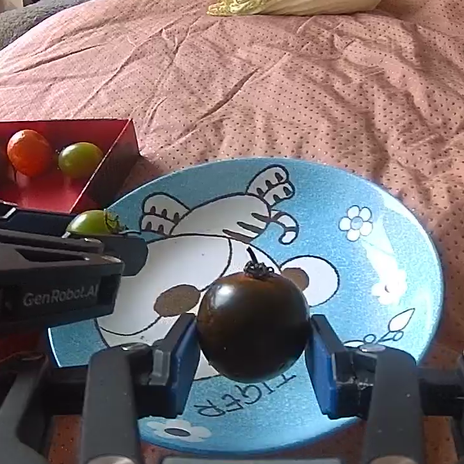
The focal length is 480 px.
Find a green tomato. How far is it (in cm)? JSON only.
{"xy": [78, 160], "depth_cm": 33.9}
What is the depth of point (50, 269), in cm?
12.9
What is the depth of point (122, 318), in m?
0.254
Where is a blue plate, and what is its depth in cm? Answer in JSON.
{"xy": [344, 238], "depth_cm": 28.4}
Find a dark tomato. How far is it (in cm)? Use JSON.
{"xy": [252, 316], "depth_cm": 12.7}
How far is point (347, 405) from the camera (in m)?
0.096
